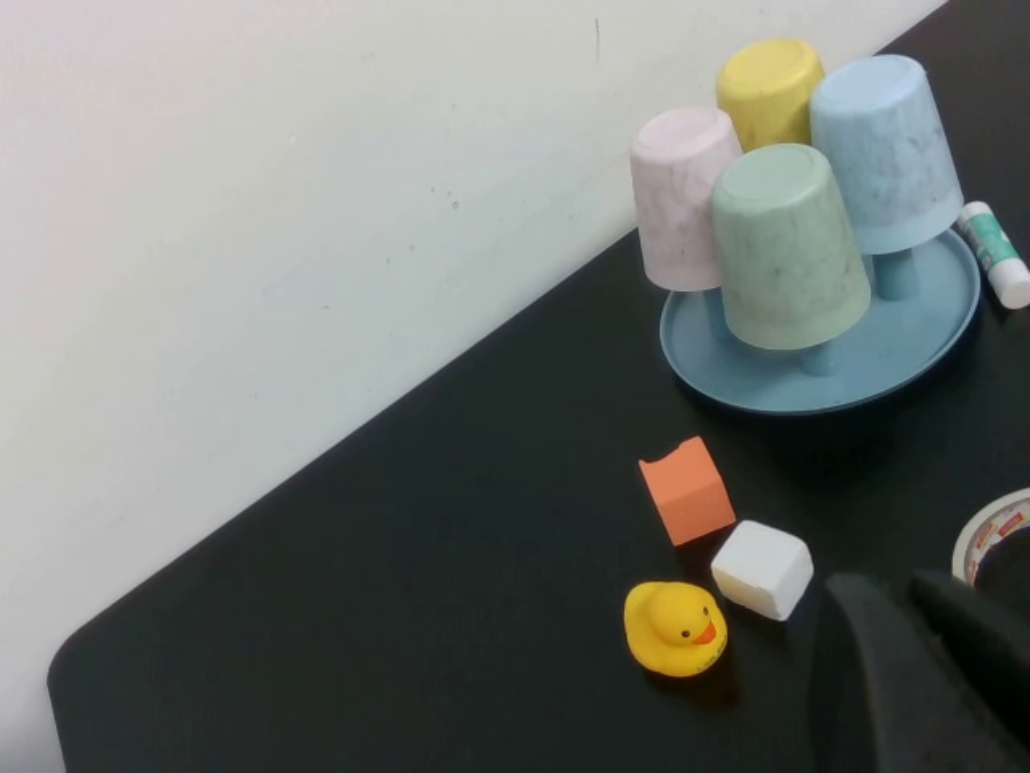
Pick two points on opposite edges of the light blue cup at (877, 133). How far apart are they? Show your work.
True size: about 9.9 cm
Edge pixels: (854, 63), (914, 247)
Size in the image = sqrt((914 - 854)^2 + (247 - 63)^2) = 194 px
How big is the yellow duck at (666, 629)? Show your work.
True size: about 4.5 cm
Edge pixels: (626, 629), (726, 629)
Size in the image = 726 - 626 = 100 px
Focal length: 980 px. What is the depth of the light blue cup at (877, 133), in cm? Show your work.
Distance = focal length * true size / size in the image = 980 * 9.9 / 194 = 50.0 cm
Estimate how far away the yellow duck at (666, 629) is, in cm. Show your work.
Distance = focal length * true size / size in the image = 980 * 4.5 / 100 = 44.1 cm
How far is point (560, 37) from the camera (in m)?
0.64
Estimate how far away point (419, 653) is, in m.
0.52
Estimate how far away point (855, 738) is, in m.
0.10
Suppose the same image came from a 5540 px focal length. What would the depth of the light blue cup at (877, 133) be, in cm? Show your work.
Distance = focal length * true size / size in the image = 5540 * 9.9 / 194 = 282.7 cm
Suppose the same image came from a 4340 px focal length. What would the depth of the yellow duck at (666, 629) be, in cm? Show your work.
Distance = focal length * true size / size in the image = 4340 * 4.5 / 100 = 195.3 cm
